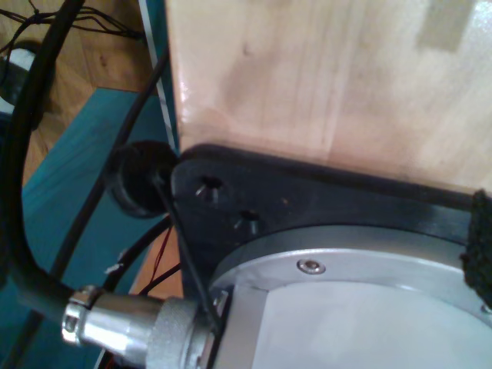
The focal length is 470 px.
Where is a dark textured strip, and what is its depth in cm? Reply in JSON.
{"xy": [480, 246], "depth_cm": 12.5}
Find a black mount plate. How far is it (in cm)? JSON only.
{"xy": [254, 200], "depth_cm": 13.7}
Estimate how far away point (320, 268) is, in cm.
13.8
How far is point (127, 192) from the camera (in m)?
0.144
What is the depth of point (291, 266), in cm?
14.1
